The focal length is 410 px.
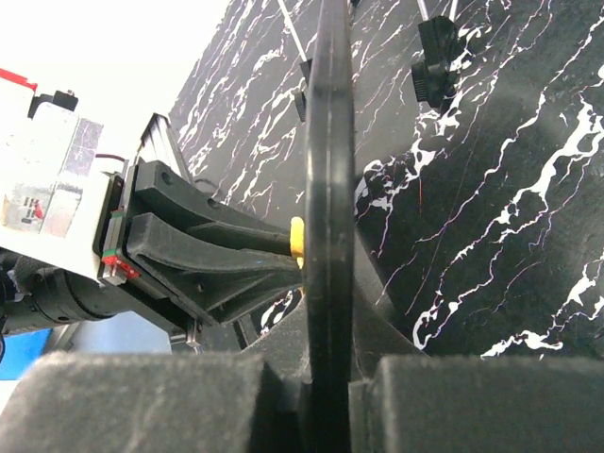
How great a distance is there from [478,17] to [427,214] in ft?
0.555

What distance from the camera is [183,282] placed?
9.25 inches

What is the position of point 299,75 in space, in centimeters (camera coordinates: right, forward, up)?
(-0.2, 50.6, 18.5)

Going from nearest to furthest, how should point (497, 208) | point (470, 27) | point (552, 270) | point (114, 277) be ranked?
point (114, 277)
point (552, 270)
point (497, 208)
point (470, 27)

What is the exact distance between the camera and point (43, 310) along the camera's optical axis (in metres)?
0.245

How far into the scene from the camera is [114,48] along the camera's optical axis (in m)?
0.762

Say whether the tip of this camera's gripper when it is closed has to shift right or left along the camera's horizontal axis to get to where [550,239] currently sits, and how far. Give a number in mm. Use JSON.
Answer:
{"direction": "right", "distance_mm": 144}

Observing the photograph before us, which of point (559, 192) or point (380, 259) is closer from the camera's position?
point (559, 192)

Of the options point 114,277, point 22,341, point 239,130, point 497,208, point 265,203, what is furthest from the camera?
point 22,341

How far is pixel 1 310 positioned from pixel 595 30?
384mm

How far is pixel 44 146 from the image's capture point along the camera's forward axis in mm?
163

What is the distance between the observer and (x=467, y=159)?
11.53 inches

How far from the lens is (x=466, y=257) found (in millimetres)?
272

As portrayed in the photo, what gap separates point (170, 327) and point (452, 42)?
30.5 centimetres

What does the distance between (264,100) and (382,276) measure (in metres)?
0.331

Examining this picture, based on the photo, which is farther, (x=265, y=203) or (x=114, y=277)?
(x=265, y=203)

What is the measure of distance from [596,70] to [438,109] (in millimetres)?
114

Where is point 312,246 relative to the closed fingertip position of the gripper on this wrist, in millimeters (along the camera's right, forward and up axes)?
(-5, -84, 16)

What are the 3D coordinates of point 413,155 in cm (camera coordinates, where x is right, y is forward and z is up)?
(9.3, 33.4, 5.9)

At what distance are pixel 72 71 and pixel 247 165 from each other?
1.475ft

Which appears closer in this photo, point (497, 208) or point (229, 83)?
point (497, 208)

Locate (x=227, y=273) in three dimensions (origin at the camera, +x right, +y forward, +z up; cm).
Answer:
(-4.4, 25.1, -2.8)

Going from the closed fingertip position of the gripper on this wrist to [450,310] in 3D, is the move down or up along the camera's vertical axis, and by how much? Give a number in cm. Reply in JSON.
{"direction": "down", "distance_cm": 3.9}

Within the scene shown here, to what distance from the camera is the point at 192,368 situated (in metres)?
0.035

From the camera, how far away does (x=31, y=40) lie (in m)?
0.717

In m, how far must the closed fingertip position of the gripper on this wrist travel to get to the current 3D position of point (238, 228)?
0.114

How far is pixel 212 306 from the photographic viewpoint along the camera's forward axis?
0.255 meters
